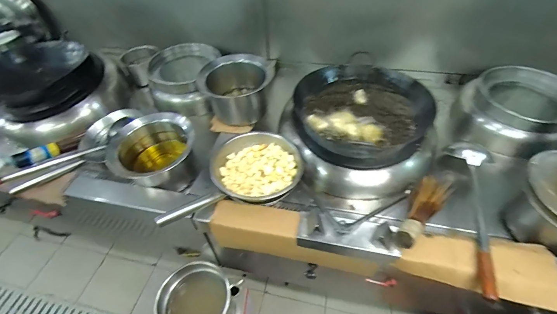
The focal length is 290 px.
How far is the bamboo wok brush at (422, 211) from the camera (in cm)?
81.2
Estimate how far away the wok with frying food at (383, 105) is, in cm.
96.0
